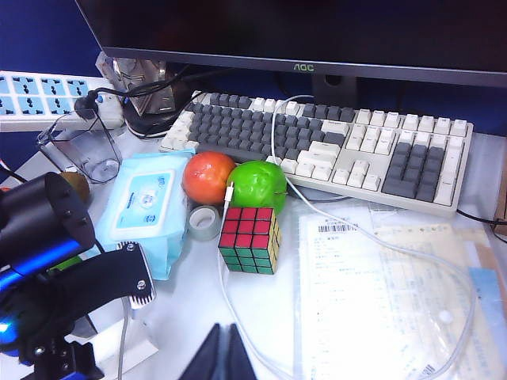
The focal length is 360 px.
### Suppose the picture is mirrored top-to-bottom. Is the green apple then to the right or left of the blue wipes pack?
right

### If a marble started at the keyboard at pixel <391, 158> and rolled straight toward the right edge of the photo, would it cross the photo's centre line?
no

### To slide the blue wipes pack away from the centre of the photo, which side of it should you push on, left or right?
right

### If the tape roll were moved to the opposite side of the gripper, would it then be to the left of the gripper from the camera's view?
no

